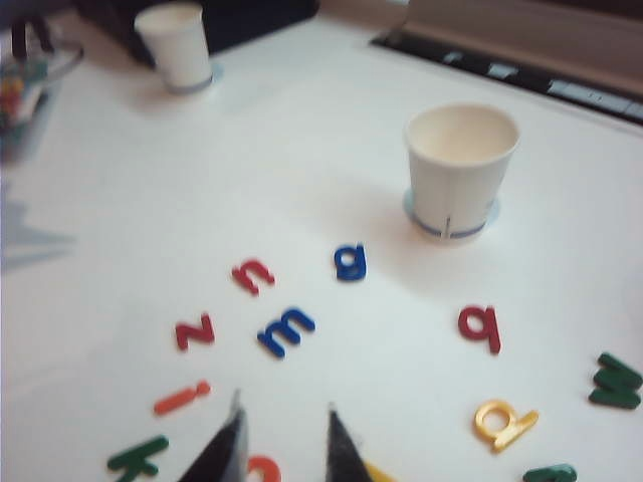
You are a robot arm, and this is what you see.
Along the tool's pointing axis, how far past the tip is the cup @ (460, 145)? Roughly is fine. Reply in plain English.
Roughly 26 cm.
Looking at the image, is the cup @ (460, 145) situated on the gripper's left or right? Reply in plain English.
Should be right.
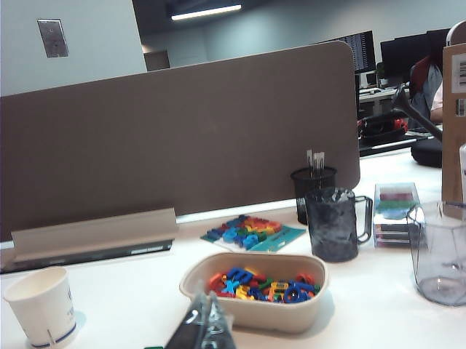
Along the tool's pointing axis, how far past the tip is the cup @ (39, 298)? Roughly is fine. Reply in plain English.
Roughly 19 cm.
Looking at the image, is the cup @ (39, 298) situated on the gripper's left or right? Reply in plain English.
Should be left.
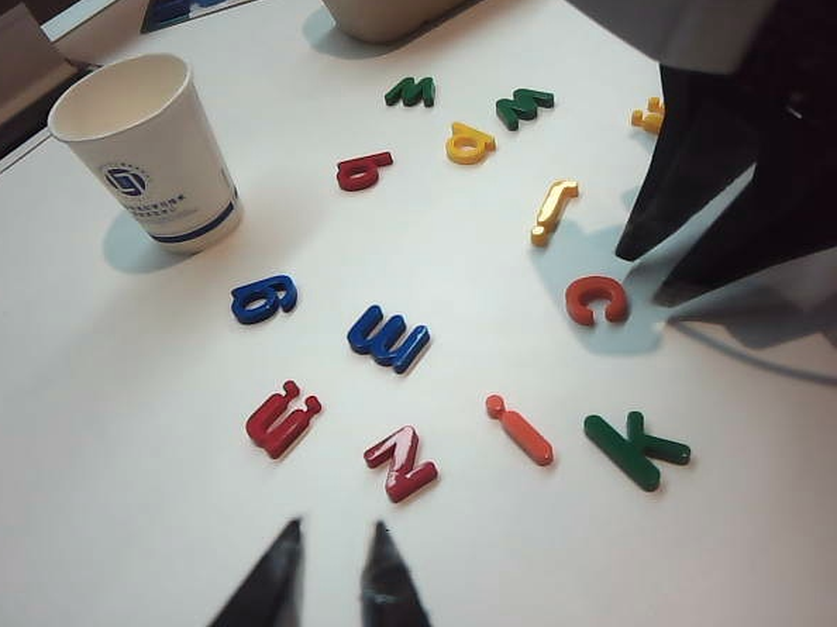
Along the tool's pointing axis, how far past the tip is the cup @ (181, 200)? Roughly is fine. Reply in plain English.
Roughly 24 cm.
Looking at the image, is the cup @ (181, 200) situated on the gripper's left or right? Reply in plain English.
Should be left.
